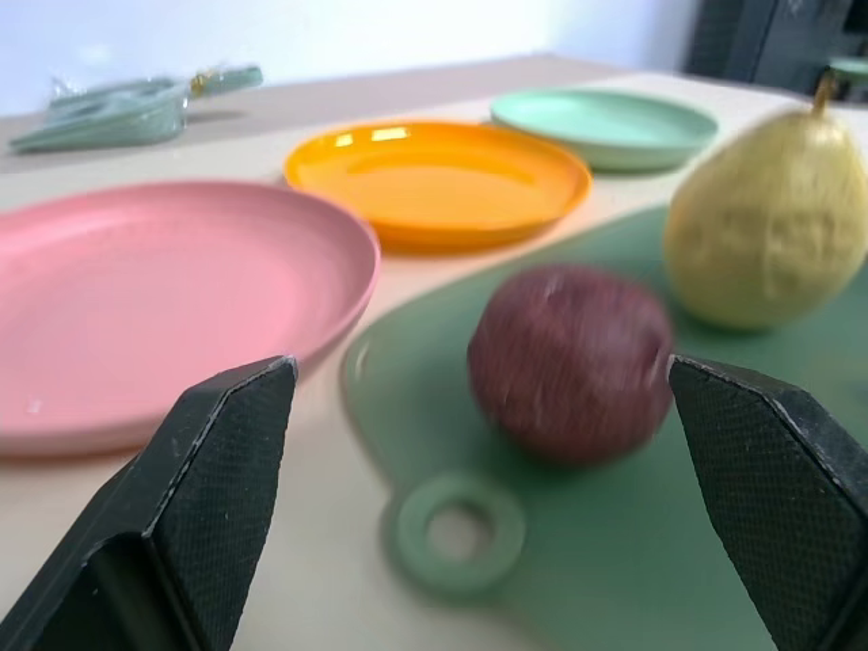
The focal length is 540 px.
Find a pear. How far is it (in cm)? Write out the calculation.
Pixel: (766, 223)
Edge pixels: (725, 146), (832, 296)
Apparent span = sqrt((832 - 725)**2 + (296 - 146)**2) = 184 px
True span ~ 6.8 cm
Depth = focal length * true span / apparent span = 540 * 6.8 / 184 = 20.0 cm
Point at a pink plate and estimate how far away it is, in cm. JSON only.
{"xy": [140, 290], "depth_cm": 24.4}
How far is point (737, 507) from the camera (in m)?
0.080
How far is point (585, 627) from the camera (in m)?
0.124
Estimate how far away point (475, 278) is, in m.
0.262
